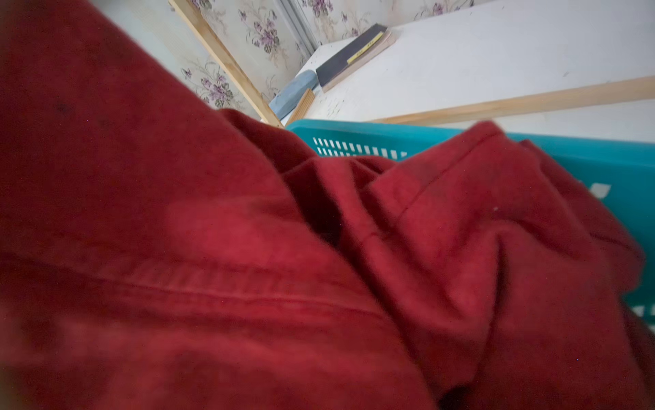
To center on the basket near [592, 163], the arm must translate right.
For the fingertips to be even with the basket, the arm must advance 5.1 centimeters.
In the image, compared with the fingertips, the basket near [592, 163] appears higher.
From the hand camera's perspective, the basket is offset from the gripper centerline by 5.3 centimeters up.
